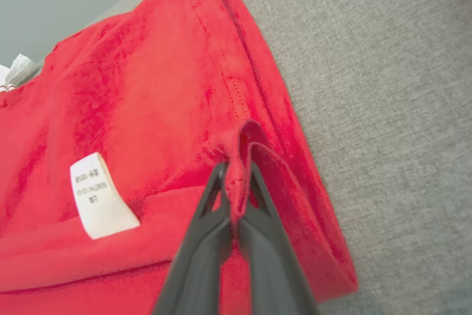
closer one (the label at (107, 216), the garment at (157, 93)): label
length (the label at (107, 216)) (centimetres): 3
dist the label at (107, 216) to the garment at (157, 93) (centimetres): 7
